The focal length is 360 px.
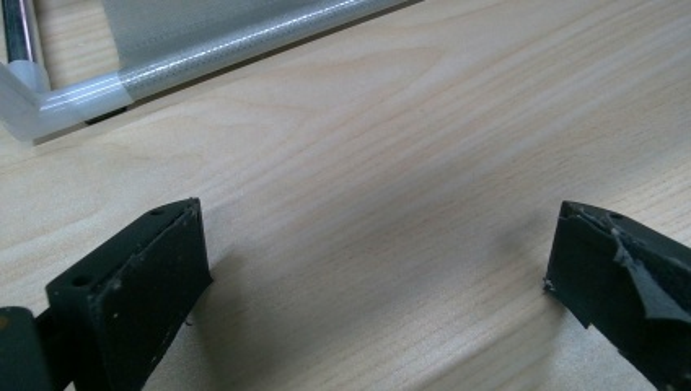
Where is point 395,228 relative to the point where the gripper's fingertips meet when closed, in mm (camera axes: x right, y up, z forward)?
(5, -3, -6)

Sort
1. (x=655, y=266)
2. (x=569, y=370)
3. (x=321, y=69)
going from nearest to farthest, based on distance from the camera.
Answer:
(x=655, y=266) → (x=569, y=370) → (x=321, y=69)

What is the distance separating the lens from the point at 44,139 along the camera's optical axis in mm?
120

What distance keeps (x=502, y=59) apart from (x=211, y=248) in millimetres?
126

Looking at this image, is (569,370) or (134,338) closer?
(134,338)

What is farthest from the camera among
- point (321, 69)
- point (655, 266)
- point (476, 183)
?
point (321, 69)

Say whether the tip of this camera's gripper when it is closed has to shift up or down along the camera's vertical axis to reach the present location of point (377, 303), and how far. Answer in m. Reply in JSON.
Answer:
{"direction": "down", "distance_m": 0.022}

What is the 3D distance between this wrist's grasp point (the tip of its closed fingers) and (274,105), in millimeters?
55

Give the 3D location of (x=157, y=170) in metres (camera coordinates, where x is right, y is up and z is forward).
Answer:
(-0.062, 0.008, 0.116)

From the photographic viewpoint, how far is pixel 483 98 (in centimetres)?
12.9

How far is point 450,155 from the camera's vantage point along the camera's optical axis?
118 mm

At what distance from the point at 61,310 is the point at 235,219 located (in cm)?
5.6

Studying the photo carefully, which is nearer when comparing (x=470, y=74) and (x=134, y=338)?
(x=134, y=338)

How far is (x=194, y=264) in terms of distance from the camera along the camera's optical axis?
0.266ft

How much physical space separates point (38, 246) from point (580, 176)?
17.0 centimetres

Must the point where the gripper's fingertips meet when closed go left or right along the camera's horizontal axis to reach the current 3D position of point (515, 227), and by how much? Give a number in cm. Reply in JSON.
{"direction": "right", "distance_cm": 4.2}

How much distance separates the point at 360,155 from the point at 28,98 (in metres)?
0.105

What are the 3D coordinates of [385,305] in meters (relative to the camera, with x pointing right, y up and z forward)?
(0.011, -0.030, 0.098)

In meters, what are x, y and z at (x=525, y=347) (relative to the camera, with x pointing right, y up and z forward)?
(0.048, -0.040, 0.093)

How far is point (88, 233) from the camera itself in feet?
0.349

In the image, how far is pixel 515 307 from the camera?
3.84 inches

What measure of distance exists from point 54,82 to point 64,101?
2.7 cm

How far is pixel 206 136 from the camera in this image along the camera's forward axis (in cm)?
12.1

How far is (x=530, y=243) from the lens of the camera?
10.6 cm

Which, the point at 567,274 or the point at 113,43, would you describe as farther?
the point at 113,43

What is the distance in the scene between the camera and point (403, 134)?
0.122 metres

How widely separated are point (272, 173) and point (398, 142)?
43 mm
